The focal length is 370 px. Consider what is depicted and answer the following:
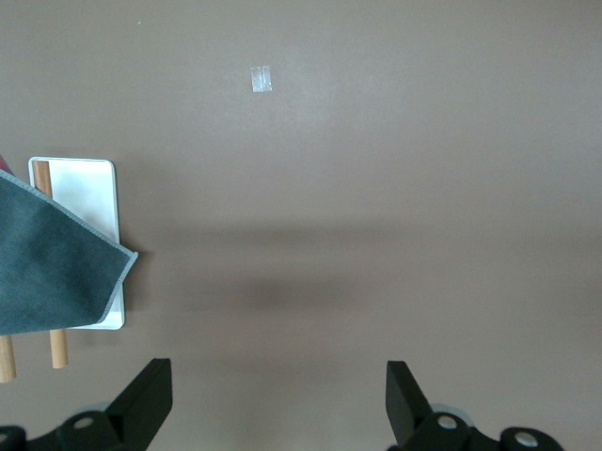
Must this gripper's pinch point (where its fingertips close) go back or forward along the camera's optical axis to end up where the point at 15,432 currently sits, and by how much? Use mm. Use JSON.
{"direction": "back", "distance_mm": 66}

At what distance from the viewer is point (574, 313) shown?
1.770 feet

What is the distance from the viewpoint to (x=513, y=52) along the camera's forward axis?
0.46m

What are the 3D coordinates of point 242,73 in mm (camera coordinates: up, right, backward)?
(196, -77, -455)

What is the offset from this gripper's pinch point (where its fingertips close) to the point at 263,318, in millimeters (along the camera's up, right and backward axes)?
(-67, -48, -363)

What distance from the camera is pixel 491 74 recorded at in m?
0.46

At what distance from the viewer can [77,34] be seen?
440mm

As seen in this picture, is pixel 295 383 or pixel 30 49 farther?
pixel 295 383

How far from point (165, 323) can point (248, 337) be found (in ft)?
0.40

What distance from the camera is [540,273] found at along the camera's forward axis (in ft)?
1.72

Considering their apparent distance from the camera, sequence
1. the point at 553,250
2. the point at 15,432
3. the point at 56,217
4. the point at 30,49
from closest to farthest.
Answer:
the point at 15,432 → the point at 56,217 → the point at 30,49 → the point at 553,250

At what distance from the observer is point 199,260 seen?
50.6 cm

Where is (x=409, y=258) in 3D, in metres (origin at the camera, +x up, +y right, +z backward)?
(-0.041, 0.149, -0.514)

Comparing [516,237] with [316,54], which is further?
[516,237]

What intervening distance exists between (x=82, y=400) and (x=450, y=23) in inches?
29.05

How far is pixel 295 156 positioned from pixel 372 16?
195mm

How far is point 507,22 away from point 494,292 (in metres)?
0.36

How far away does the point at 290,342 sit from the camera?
0.54m

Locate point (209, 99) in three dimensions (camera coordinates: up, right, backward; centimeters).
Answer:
(16.6, -12.0, -46.1)

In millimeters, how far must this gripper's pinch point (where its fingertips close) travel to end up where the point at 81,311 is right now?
344

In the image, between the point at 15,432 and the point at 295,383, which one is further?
the point at 295,383

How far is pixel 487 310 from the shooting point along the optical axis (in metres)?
0.53

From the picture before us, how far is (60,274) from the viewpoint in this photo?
0.40 m

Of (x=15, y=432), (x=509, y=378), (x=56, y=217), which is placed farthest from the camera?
(x=509, y=378)

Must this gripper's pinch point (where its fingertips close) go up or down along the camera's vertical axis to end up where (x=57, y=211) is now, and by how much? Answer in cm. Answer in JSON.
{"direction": "up", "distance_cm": 8.1}

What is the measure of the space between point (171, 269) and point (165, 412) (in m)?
0.39
